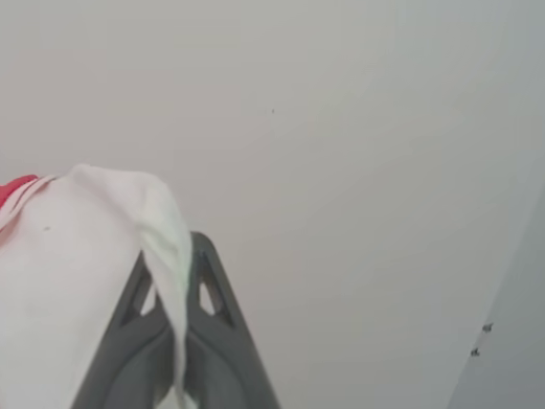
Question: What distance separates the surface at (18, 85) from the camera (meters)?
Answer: 0.391

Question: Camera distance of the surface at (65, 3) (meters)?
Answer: 0.366

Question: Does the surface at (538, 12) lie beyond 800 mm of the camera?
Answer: No

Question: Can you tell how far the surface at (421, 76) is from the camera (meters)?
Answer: 0.405

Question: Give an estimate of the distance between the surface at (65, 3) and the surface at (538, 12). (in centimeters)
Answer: 34.1

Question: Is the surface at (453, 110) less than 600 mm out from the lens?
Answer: Yes

